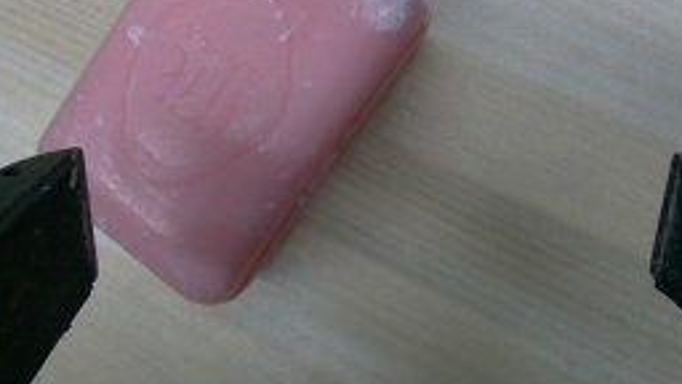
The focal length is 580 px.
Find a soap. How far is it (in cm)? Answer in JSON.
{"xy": [262, 38], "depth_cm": 11.1}
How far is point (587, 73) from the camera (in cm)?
13.1
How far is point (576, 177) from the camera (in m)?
0.131
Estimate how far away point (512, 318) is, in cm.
13.2
